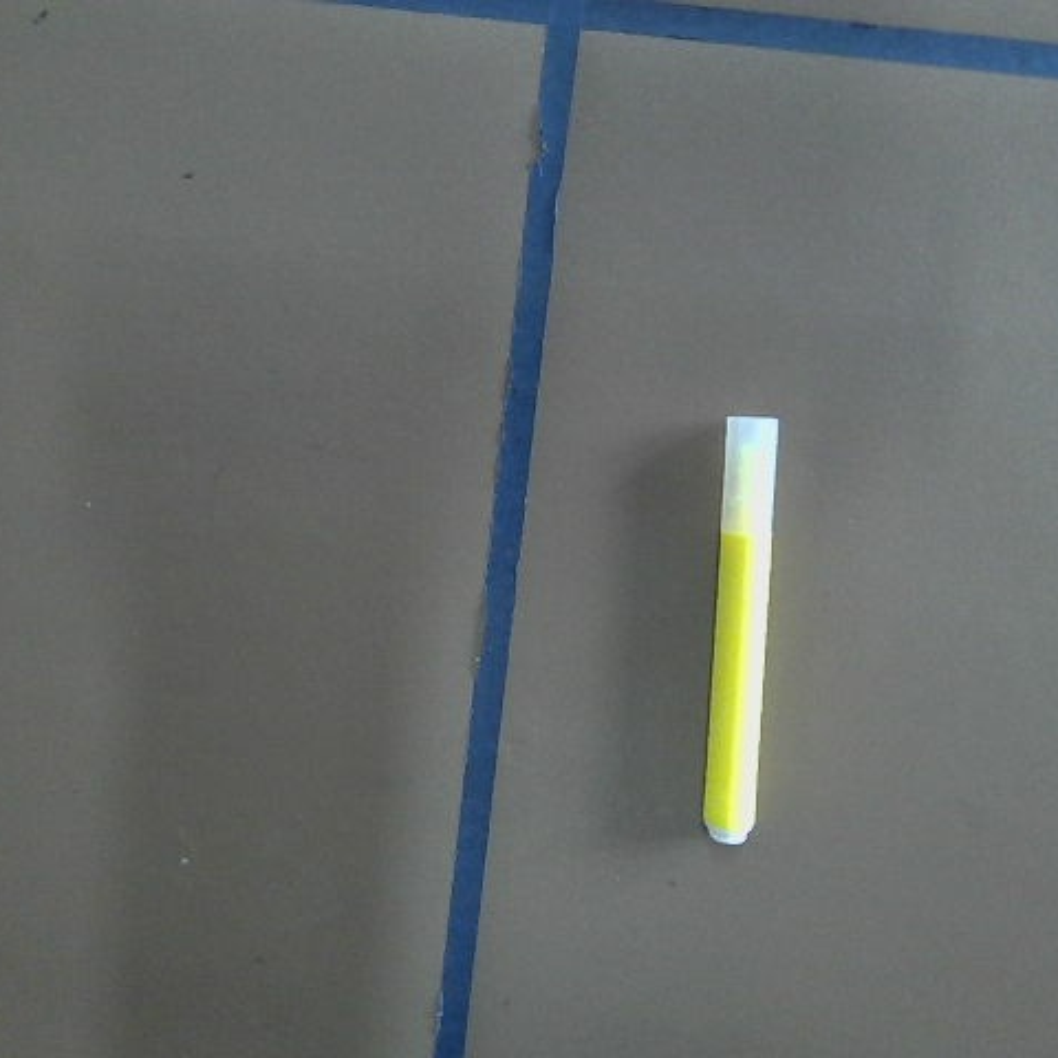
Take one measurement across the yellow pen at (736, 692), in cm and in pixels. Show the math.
Real size ≈ 13.3 cm
Endpoints: (727, 843), (753, 416)
Size in pixels = sqrt((753 - 727)^2 + (843 - 416)^2) = 428 px
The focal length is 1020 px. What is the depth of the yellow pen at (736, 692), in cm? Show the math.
Distance = focal length * real size / size in pixels = 1020 * 13.3 / 428 = 31.7 cm
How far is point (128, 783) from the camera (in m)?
0.33
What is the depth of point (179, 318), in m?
0.32
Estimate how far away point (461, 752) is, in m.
0.33
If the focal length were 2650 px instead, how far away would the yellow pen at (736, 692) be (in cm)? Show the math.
Distance = focal length * real size / size in pixels = 2650 * 13.3 / 428 = 82.3 cm
